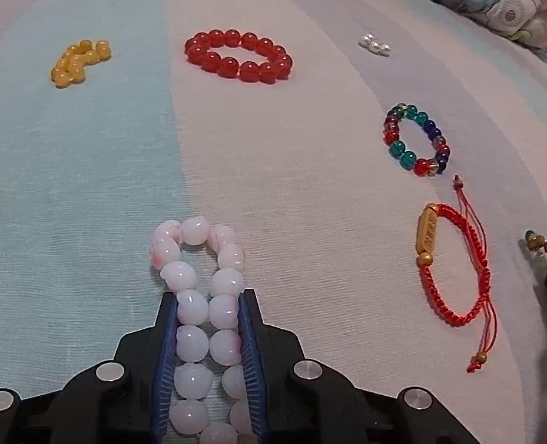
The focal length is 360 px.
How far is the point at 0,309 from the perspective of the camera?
0.348 ft

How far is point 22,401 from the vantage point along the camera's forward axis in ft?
0.18

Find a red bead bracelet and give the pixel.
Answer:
[239,56]

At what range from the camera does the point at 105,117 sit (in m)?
0.18

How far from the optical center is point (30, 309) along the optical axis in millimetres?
111

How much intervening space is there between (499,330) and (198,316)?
156 millimetres

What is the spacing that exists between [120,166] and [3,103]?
0.328 ft

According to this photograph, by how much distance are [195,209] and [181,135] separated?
1.93 inches

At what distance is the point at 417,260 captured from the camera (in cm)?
17.0

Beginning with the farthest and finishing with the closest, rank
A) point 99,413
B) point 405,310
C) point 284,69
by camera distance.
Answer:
point 284,69 > point 405,310 > point 99,413

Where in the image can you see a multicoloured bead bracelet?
[416,139]

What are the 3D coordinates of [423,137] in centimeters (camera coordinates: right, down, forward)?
(11.0, -5.9, 24.0)

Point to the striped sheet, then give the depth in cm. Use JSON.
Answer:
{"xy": [104, 162], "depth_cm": 15.8}

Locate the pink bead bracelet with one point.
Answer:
(201,291)

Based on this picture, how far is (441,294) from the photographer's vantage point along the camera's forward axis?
6.44 inches

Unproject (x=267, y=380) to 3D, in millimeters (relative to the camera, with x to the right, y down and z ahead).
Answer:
(0, 35, 76)

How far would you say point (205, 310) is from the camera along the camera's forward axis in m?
0.12

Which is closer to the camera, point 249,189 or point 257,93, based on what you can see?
point 249,189

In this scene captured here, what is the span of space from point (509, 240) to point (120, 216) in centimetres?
23.0

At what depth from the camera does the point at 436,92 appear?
0.30 m

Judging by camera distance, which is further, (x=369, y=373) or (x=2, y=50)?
(x=2, y=50)
